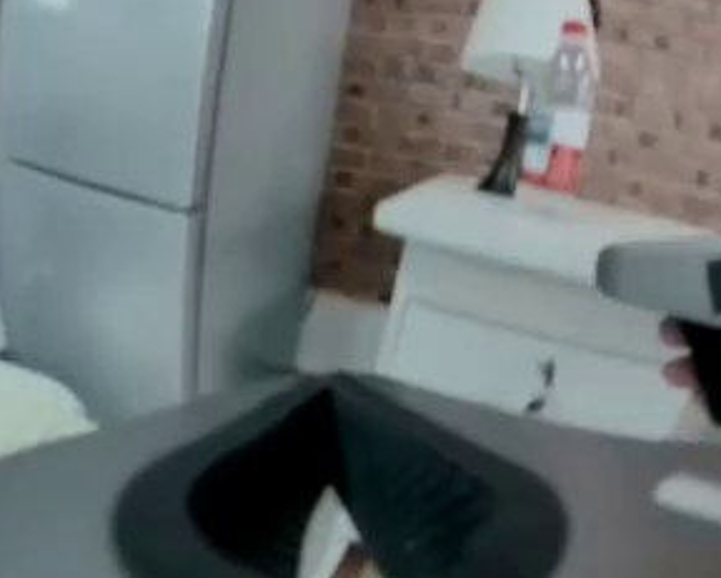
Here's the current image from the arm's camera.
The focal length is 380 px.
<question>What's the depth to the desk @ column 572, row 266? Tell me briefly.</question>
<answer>Somewhere near 0.272 metres.</answer>
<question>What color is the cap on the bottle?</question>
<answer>The bottle's cap is red.</answer>
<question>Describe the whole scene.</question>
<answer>A white cabinet stands against a brick-patterned wall, with a lamp and a bottle on top, and a silver-grey refrigerator stands to the left. A grey surface with a dark V-shaped part fills the bottom of the view, and fingers holding a grey and black object show at the right edge. The picture is tilted and blurry.</answer>
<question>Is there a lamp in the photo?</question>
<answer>Yes, there is.</answer>
